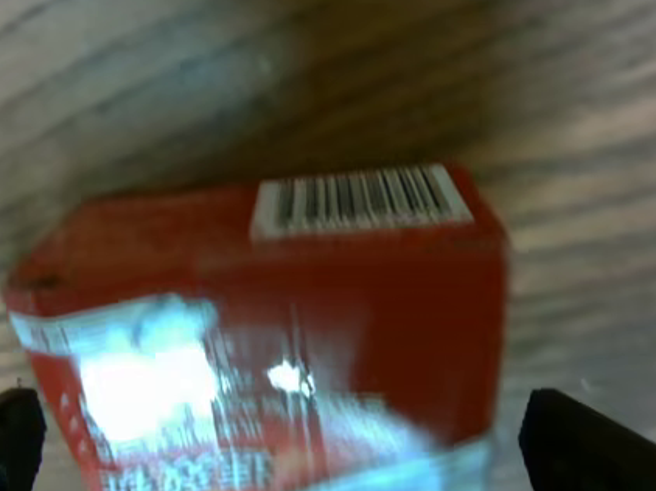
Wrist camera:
Please tell me the depth of the red box at (x=260, y=320) as seen from the camera.
Answer:
0.068 metres
The gripper should point straight at the red box at (x=260, y=320). How far must it move in each in-plane direction?
Answer:
Left by 0.002 metres, up by 0.032 metres
